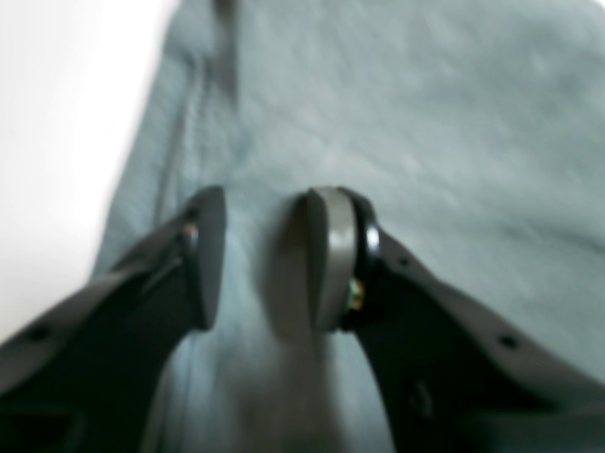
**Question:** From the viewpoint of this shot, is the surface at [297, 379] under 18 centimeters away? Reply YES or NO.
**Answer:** YES.

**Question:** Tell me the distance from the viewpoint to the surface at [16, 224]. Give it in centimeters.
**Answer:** 10.8

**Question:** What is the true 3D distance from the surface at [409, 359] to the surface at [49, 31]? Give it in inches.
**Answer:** 5.7

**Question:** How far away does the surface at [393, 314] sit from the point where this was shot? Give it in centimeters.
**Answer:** 8.5

